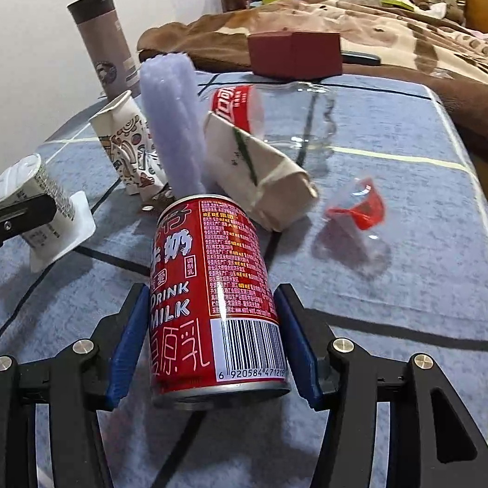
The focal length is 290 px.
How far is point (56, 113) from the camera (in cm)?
109.2
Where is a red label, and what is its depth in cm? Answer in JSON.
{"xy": [241, 108], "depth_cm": 21.0}
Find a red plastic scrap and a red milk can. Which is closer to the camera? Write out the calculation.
Red plastic scrap: pixel (360, 209), depth: about 15.2 cm
Red milk can: pixel (216, 298), depth: about 9.1 cm
Compare the depths: 9.1 < 15.2
Closer to the camera: red milk can
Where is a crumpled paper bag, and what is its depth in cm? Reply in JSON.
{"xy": [258, 177], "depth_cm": 17.0}
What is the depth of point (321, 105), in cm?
28.6
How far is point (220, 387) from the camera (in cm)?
7.3
